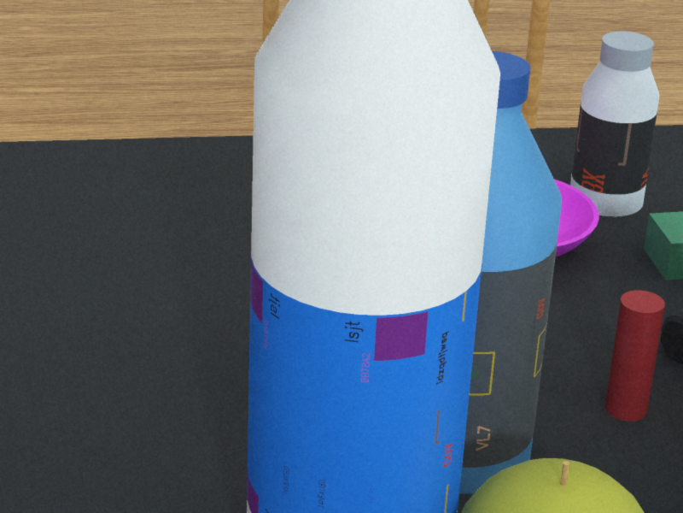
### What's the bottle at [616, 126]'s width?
About 4.5 centimeters

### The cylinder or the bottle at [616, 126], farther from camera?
The bottle

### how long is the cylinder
About 6.6 centimeters

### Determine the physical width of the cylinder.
About 2.0 centimeters

